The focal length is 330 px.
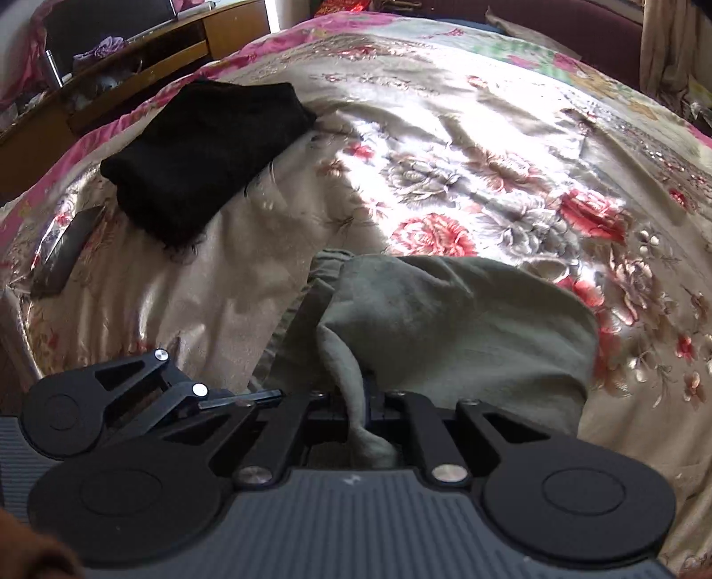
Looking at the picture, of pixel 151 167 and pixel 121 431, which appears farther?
pixel 151 167

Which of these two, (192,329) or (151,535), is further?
(192,329)

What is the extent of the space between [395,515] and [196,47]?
4.940ft

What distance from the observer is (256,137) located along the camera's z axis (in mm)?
319

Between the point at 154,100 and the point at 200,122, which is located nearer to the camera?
the point at 200,122

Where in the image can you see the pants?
(445, 312)

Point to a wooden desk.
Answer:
(133, 53)

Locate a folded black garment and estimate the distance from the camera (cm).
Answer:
(204, 156), 29.8 cm

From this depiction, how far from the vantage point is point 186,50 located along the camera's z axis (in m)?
0.898

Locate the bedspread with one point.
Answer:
[445,133]

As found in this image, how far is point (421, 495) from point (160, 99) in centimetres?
87.6

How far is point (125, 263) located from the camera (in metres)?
0.293

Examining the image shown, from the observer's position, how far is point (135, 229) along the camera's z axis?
321 millimetres

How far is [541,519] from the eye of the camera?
4.1cm

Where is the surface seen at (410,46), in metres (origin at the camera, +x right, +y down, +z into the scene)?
(0.131, -0.583, 0.586)

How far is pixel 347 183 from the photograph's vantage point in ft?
0.974

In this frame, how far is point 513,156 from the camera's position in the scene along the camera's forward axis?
1.099 feet

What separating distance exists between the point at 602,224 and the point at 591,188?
6.6cm

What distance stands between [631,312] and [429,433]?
0.270m

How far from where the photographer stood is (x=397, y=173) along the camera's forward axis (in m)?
0.315

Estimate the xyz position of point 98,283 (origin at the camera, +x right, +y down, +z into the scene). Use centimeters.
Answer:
(-27.6, -2.0, 28.4)
